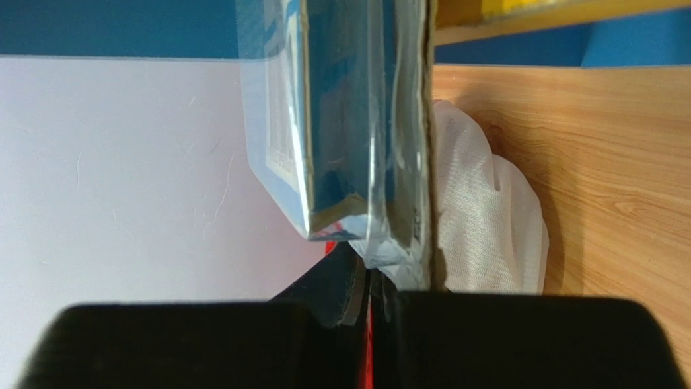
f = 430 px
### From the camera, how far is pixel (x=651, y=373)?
3 centimetres

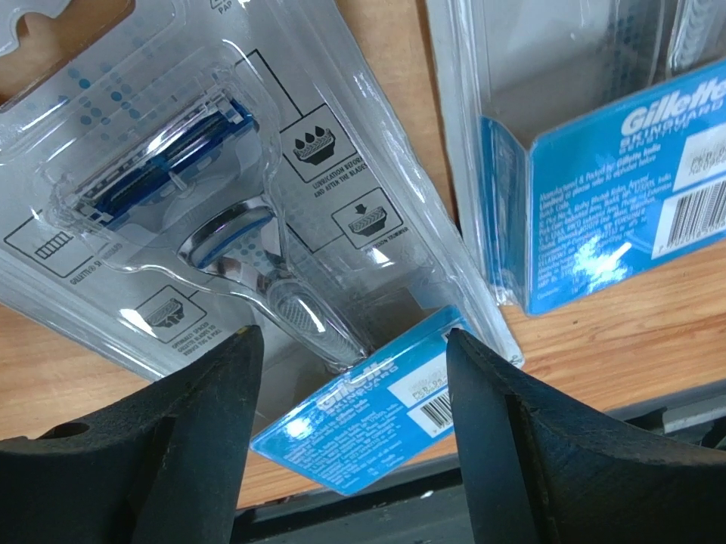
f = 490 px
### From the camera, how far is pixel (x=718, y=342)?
25 centimetres

